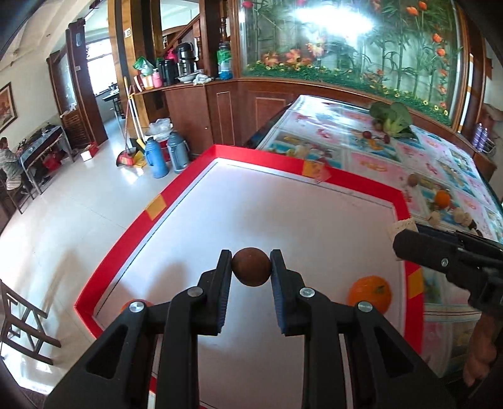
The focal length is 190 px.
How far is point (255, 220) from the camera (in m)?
0.19
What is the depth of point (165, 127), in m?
1.57
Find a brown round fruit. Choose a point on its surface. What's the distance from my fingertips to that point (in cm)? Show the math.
Where the fingertips would meet: pixel (249, 257), depth ≈ 13.1 cm
Brown round fruit: pixel (250, 263), depth ≈ 10.8 cm
Ahead = object depth − fingertip depth = 10.8 − 13.1 = -2.3 cm
Right of the fingertips ≈ 0.1 cm
Down from the fingertips ≈ -0.3 cm
Total distance = √(ahead² + right² + down²) = √((-2.3)² + 0.1² + (-0.3)²) = 2.3 cm
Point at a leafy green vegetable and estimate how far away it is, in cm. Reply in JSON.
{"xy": [395, 117], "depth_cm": 36.4}
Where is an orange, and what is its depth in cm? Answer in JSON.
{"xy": [373, 288], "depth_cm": 10.5}
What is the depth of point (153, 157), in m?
1.43
